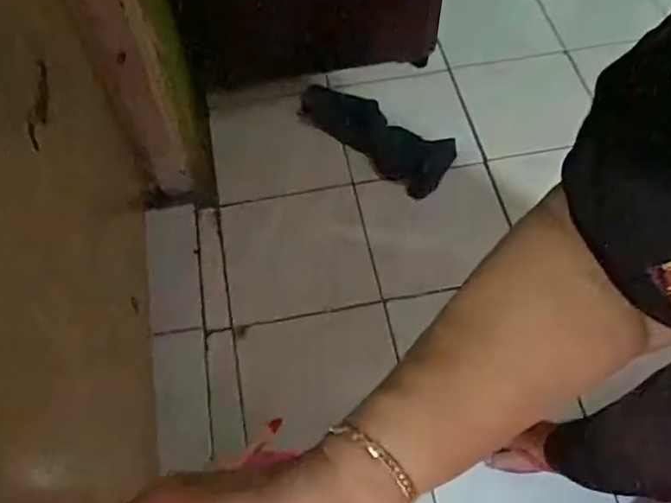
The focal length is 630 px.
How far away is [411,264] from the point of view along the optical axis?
4.529 ft

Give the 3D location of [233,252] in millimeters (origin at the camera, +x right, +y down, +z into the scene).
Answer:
(-216, 4, 1324)

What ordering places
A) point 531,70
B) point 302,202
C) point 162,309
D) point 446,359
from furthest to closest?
point 531,70 > point 302,202 > point 162,309 > point 446,359

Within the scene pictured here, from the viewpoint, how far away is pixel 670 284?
284mm

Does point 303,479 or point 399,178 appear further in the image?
point 399,178

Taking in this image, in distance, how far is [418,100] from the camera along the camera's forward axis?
5.080ft

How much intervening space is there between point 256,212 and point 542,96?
0.80m

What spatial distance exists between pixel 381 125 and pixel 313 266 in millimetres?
351

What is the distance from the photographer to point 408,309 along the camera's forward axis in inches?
47.23

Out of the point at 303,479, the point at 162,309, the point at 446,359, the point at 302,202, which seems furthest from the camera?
the point at 302,202

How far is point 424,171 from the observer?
4.611 feet

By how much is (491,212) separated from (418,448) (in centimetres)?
118.0

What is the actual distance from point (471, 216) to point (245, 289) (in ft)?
1.71

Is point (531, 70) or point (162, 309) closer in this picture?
point (162, 309)

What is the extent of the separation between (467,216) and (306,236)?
0.36 m

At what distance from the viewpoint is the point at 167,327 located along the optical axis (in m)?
1.14

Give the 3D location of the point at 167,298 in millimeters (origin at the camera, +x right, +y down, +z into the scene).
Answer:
(-307, 87, 1144)

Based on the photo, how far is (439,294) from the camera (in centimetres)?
122.4

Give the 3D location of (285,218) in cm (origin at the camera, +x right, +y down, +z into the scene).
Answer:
(-10.5, -6.8, 133.1)

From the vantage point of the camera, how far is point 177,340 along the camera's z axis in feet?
3.72

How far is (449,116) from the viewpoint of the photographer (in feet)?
5.10

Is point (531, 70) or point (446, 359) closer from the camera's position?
point (446, 359)

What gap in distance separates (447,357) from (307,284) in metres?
1.04
